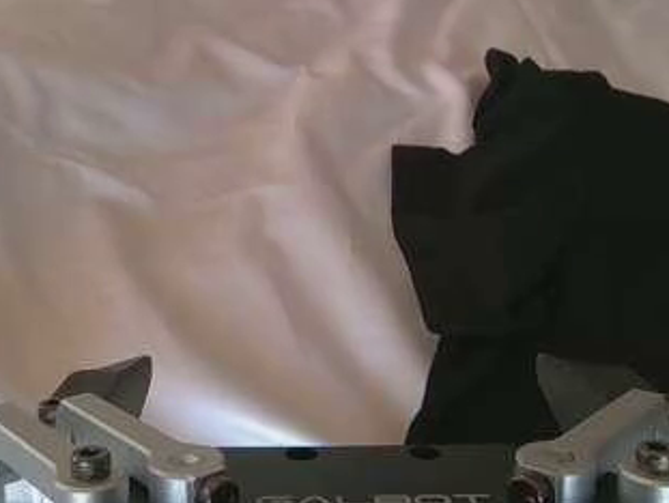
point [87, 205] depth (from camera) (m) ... 0.41
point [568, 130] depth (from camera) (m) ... 0.46
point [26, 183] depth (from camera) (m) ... 0.40
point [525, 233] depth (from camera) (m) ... 0.41
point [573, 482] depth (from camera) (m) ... 0.14
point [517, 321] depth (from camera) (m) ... 0.37
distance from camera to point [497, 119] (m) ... 0.49
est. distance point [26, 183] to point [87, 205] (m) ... 0.03
